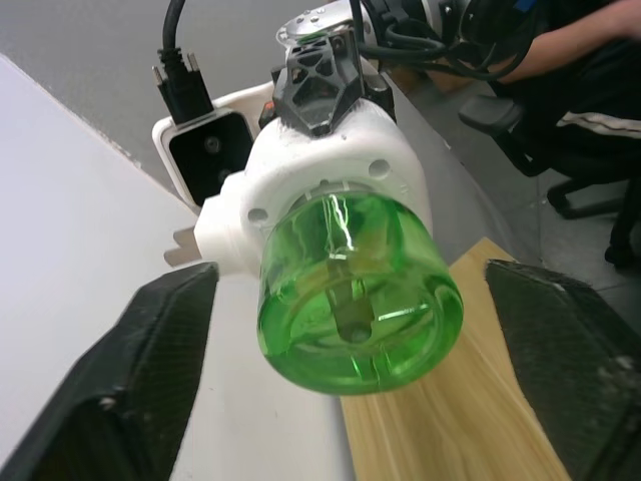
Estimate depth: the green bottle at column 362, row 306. around 92mm
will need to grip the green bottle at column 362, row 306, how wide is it around 46mm
